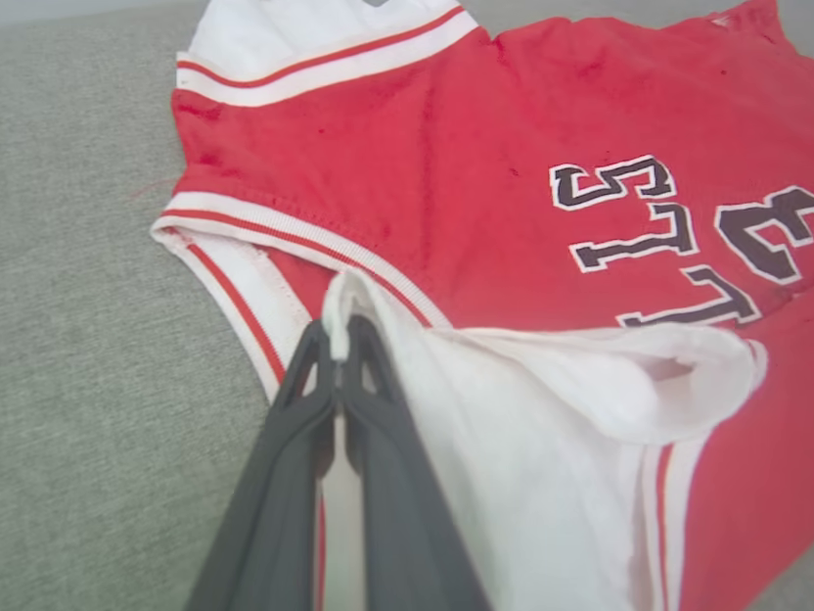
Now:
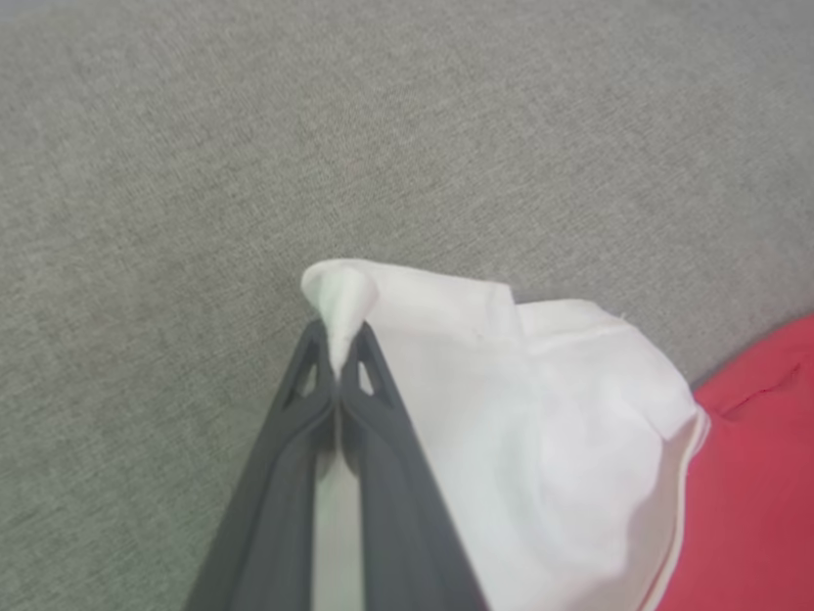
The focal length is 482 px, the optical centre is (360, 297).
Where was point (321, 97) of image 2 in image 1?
hidden
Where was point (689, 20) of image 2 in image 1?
[653, 8]
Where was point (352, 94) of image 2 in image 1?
hidden
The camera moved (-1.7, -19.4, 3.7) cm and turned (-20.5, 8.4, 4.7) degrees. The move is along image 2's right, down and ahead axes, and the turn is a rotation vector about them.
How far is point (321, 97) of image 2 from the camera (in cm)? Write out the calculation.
Same point in image 1: hidden, so can't triangulate
Depth by eye ≈ 17.2 cm
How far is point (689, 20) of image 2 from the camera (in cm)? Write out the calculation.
Same point in image 1: (653, 8)
Lens distortion: too large to triangulate
Depth by eye ≈ 22.6 cm
